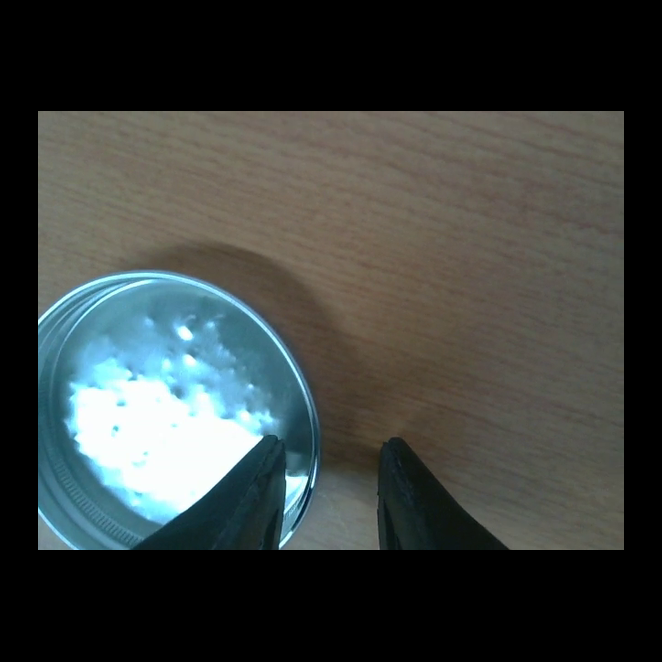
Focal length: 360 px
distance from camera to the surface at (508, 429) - 9 cm
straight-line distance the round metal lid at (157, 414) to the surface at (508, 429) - 9 cm
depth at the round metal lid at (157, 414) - 10 cm
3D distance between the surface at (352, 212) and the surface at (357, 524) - 8 cm
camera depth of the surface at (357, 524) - 10 cm
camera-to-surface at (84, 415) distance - 10 cm
